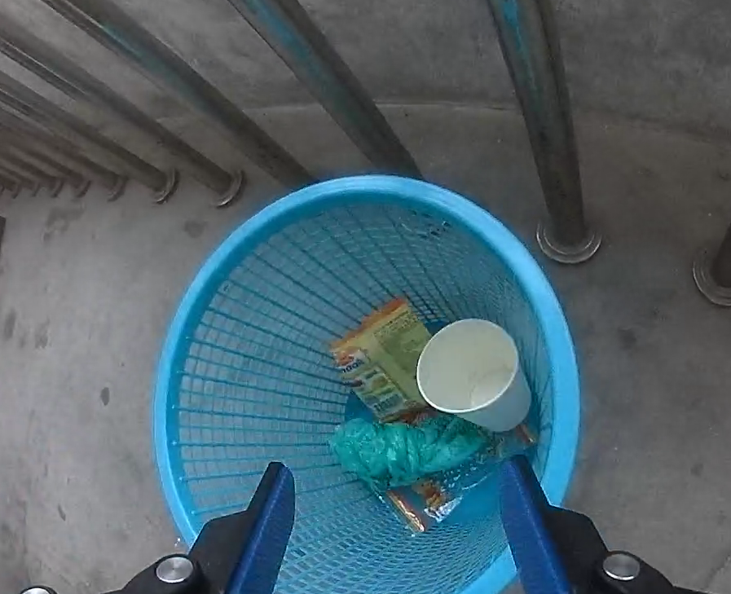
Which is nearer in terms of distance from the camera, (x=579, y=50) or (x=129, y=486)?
(x=579, y=50)

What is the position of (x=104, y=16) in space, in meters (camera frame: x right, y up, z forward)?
(-0.197, 0.217, 0.299)

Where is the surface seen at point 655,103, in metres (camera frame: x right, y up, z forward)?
(0.262, 0.187, 0.383)

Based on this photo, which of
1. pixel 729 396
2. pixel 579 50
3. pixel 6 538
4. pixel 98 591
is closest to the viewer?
pixel 729 396

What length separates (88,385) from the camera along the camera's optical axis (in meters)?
0.688

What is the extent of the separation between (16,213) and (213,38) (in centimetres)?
89.5

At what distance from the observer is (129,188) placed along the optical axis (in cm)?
78.4

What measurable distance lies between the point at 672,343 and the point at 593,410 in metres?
0.091

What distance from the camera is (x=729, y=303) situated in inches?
13.61

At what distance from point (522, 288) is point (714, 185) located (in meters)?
0.322

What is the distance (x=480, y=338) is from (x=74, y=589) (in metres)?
0.739

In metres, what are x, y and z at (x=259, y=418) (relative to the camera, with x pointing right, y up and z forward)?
(-0.079, -0.088, 0.357)

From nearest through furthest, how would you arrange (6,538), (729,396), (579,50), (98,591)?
(729,396) < (579,50) < (98,591) < (6,538)

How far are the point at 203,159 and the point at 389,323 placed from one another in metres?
0.362

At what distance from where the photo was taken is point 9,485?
751 mm

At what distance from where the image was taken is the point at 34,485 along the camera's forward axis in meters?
0.704

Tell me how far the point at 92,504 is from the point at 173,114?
0.612 meters

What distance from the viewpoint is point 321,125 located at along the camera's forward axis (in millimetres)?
612

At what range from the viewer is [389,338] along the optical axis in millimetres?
386

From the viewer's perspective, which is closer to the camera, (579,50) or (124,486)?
(579,50)

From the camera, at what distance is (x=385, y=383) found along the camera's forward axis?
393 mm

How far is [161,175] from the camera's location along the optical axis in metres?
0.709

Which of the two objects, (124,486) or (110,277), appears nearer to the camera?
(124,486)
